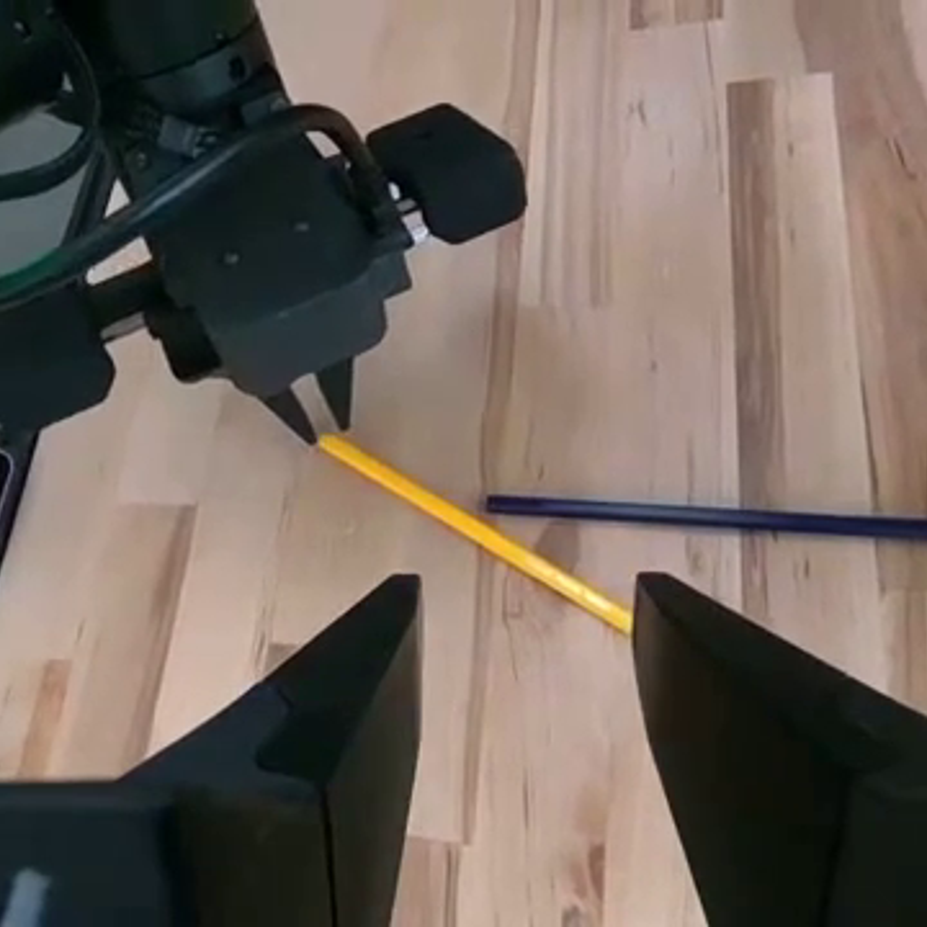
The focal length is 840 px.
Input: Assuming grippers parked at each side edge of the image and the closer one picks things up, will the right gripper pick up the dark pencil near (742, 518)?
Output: yes
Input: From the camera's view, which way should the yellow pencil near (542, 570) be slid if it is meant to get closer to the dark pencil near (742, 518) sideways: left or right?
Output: right
